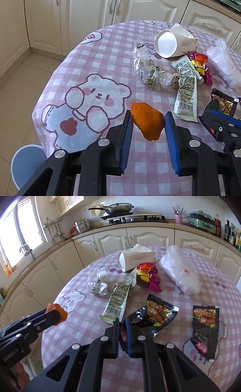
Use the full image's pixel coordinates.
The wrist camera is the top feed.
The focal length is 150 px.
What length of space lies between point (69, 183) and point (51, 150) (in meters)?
0.09

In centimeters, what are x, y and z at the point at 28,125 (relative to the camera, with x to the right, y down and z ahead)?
(-62.3, 19.8, 83.8)

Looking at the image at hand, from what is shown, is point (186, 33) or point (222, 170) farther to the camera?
point (186, 33)

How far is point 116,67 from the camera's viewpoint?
232 millimetres

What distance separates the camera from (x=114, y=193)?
0.401ft

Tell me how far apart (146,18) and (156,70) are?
72.1 centimetres

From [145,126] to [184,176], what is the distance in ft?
0.28

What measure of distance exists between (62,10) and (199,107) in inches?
40.95

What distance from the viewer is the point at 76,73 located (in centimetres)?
21.0

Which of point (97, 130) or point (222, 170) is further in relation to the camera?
point (97, 130)

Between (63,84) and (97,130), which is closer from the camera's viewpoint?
(97,130)

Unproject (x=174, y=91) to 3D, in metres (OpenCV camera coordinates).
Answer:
(0.083, -0.009, 0.217)

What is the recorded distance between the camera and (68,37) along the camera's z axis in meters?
1.01

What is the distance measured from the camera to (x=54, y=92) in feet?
0.61

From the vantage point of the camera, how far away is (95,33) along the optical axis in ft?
0.94

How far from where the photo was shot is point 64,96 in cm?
18.3

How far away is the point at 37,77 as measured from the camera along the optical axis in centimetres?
108.1
